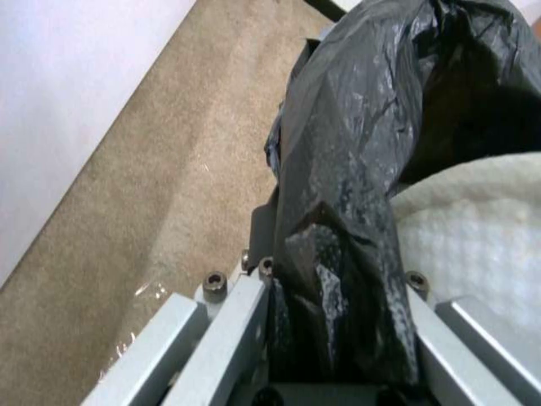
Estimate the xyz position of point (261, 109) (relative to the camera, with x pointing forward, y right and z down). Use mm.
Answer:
(704, -23, -175)

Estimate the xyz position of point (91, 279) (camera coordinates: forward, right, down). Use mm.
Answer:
(399, -263, 87)

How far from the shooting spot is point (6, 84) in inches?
10.36

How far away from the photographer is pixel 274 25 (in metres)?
0.901

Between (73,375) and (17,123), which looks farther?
(73,375)

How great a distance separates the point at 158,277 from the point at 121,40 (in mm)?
292

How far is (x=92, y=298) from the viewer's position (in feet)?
1.282

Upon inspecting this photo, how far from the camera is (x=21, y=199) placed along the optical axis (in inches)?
13.00

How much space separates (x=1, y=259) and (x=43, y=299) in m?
0.063

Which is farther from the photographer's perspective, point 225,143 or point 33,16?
point 225,143

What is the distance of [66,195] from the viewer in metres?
0.430

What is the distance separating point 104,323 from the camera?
384mm

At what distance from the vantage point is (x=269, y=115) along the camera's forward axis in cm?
70.8

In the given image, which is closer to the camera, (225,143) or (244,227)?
(244,227)

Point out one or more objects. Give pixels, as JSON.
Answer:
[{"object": "glossy black bag", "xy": [349, 141]}]

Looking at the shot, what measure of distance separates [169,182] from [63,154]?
16.8 cm

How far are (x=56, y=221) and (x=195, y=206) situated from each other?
212 mm

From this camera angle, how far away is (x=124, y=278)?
1.370ft
